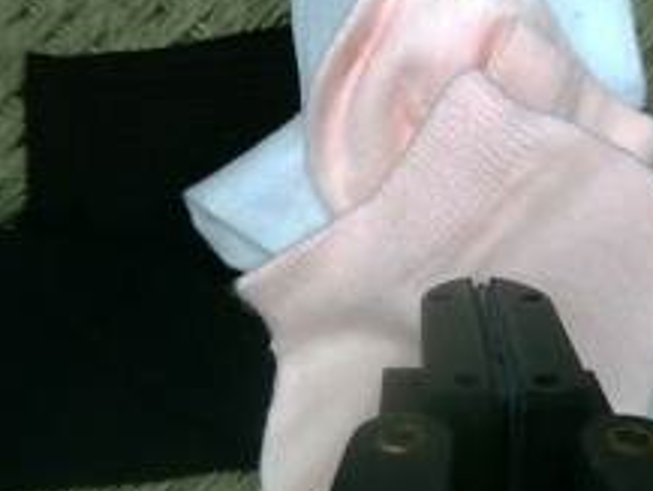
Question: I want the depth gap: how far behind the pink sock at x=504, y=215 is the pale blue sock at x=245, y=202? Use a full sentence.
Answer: How much farther the pale blue sock at x=245, y=202 is than the pink sock at x=504, y=215 from the camera: 0.036 metres.

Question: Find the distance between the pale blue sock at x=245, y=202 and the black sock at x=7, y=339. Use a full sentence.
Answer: The black sock at x=7, y=339 lies at a distance from the pale blue sock at x=245, y=202 of about 0.072 metres.

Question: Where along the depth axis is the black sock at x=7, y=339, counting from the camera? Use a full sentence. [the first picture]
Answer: The estimated depth of the black sock at x=7, y=339 from the camera is 0.181 metres.

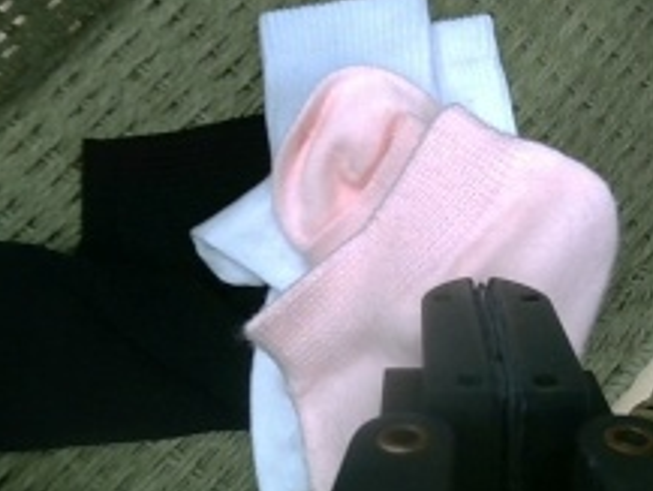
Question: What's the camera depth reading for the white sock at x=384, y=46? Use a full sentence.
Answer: Relative to the camera, the white sock at x=384, y=46 sits at a depth of 0.270 metres.

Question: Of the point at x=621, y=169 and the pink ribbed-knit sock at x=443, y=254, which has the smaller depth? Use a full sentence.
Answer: For the point at x=621, y=169 versus the pink ribbed-knit sock at x=443, y=254, closer to the camera is the pink ribbed-knit sock at x=443, y=254.

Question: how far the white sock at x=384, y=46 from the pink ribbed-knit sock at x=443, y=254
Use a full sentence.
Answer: In the real scene, the white sock at x=384, y=46 and the pink ribbed-knit sock at x=443, y=254 are separated by 0.153 metres, point to point.

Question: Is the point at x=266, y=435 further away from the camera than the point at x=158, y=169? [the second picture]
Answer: nope

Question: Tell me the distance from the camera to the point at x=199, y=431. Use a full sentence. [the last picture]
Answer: The distance from the camera to the point at x=199, y=431 is 0.265 metres.

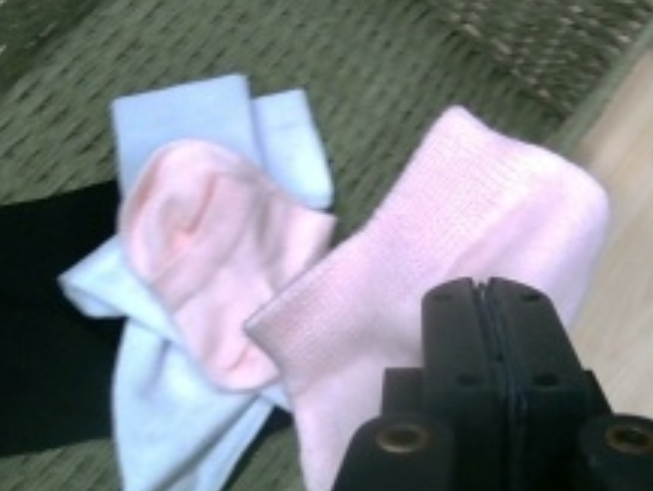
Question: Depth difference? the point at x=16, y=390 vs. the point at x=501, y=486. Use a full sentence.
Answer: Taking the point at x=501, y=486 as the reference, the point at x=16, y=390 is farther away by 0.241 metres.

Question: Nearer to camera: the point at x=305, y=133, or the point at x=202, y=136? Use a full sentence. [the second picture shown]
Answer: Between the point at x=305, y=133 and the point at x=202, y=136, the one more in the foreground is the point at x=305, y=133.

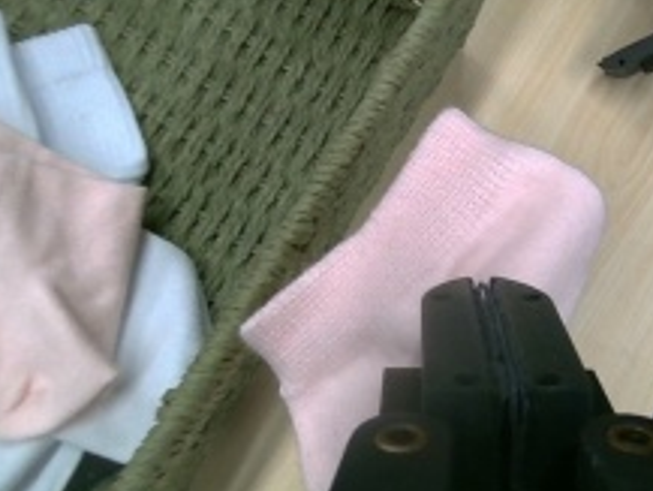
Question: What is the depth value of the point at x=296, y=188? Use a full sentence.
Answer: The camera sees the point at x=296, y=188 at a depth of 0.287 metres.

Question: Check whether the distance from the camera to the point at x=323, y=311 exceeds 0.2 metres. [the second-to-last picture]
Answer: nope

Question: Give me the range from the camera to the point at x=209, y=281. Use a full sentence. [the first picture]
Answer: The picture puts the point at x=209, y=281 at a depth of 0.179 metres.

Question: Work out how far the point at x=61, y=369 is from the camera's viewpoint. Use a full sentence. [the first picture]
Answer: The z-distance from the camera to the point at x=61, y=369 is 0.182 metres.

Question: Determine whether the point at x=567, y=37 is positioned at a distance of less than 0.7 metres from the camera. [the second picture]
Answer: yep

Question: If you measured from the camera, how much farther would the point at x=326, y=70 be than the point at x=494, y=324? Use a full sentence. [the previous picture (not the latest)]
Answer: Relative to the point at x=494, y=324, the point at x=326, y=70 is further back by 0.281 metres.

